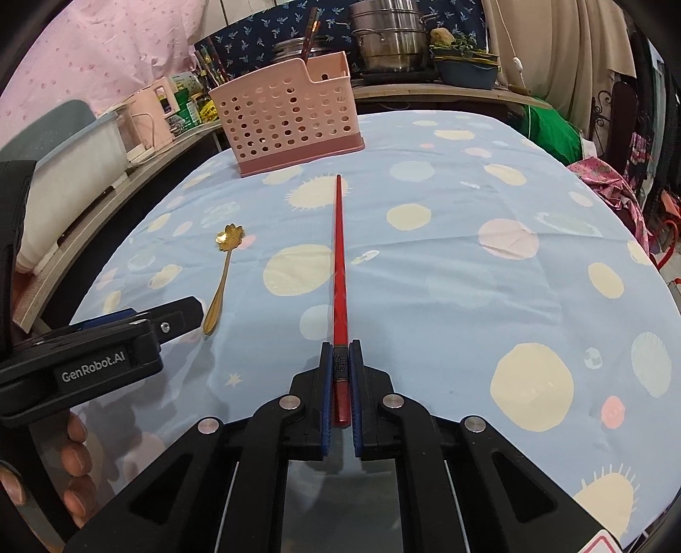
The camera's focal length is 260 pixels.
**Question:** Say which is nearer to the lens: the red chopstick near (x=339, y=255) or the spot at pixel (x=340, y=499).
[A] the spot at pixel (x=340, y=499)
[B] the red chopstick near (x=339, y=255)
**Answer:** A

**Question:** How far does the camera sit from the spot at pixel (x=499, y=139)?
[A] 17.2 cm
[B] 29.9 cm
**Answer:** B

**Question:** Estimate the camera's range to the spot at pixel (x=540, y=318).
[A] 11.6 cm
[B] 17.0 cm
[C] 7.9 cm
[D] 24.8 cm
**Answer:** A

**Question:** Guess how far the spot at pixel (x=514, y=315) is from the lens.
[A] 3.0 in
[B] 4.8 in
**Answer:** B

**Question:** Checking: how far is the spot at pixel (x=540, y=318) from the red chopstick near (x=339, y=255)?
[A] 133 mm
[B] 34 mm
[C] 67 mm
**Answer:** A

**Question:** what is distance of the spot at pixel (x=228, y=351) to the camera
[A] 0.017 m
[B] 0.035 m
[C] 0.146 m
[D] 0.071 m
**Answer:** C

